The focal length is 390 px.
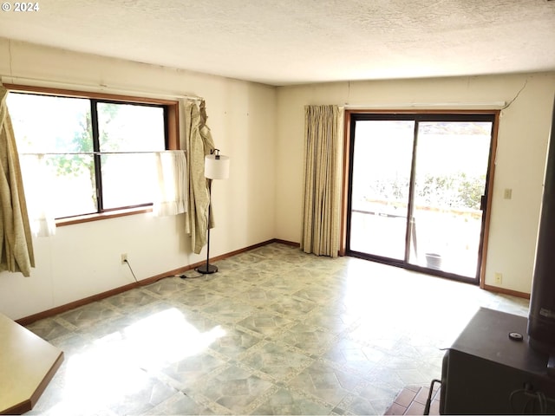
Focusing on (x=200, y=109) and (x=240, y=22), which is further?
(x=200, y=109)

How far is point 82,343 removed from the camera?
312 centimetres

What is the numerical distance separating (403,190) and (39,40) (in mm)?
4247

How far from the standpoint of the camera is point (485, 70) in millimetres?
3908

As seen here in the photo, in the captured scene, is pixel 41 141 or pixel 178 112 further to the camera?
pixel 178 112

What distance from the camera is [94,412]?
7.74ft

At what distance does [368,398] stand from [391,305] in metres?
1.56

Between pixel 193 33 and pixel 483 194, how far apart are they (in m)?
3.64

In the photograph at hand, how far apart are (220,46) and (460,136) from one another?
305 cm

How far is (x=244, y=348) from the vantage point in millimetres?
3115

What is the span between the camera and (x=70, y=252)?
371 cm

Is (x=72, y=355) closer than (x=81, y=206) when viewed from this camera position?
Yes

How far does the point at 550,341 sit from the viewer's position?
1421mm

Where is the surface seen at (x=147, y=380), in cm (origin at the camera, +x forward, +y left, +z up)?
(269, 90, -120)

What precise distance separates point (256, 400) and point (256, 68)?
324 centimetres

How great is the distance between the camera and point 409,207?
503cm

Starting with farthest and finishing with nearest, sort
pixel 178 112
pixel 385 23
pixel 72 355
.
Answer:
1. pixel 178 112
2. pixel 72 355
3. pixel 385 23

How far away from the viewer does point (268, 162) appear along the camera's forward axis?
600cm

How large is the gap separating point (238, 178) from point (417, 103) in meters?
2.55

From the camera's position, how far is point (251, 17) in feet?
7.58

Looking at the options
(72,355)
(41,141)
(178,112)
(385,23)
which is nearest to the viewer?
(385,23)

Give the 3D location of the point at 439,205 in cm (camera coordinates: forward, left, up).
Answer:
(484, -202, 3)

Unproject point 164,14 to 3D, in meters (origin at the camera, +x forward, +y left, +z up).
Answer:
(2.30, 0.67, 1.15)
